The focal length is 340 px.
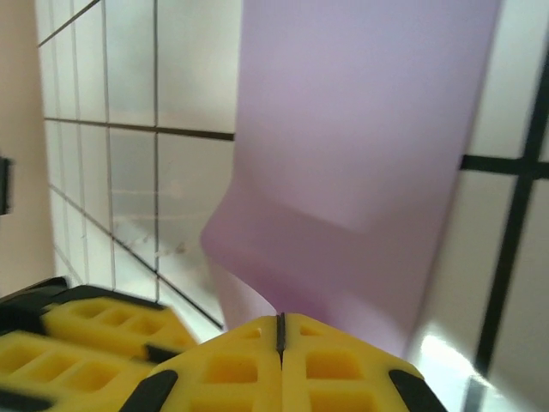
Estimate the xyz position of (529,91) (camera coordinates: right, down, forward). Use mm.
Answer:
(57, -26, 74)

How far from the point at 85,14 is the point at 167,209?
0.737ft

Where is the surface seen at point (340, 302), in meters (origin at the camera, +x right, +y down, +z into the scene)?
(0.023, 0.033, 0.120)

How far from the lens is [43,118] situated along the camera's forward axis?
0.523 metres

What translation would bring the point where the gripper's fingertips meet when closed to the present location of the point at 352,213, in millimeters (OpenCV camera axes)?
(24, -33, 19)

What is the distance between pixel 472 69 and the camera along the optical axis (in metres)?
0.082

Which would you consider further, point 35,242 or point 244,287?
point 35,242

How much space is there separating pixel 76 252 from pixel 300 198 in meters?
0.403

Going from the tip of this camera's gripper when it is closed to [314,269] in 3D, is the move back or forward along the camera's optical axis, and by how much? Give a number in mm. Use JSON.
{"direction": "forward", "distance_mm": 35}

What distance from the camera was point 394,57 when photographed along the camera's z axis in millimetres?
96

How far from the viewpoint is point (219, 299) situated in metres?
0.181

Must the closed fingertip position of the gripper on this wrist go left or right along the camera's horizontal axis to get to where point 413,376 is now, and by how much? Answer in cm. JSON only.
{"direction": "right", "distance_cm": 2.3}

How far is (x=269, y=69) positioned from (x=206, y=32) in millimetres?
54

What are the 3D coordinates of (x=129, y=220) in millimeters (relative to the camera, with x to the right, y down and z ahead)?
(-118, 8, 274)

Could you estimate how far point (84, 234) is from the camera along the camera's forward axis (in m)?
0.389

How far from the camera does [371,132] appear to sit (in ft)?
0.341

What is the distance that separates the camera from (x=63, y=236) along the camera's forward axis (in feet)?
1.594

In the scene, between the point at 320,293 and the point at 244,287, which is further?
the point at 244,287

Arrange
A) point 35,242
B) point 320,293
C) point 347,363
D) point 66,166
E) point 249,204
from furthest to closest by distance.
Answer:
point 35,242 → point 66,166 → point 249,204 → point 320,293 → point 347,363

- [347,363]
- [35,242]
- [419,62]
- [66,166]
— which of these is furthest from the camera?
[35,242]

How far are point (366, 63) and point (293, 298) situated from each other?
0.296 feet

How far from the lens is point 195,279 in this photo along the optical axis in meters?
0.199

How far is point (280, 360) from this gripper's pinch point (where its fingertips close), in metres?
0.027

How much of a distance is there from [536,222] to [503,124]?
2.4cm

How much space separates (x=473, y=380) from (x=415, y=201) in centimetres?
5.0

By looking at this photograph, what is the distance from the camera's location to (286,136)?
13.1cm
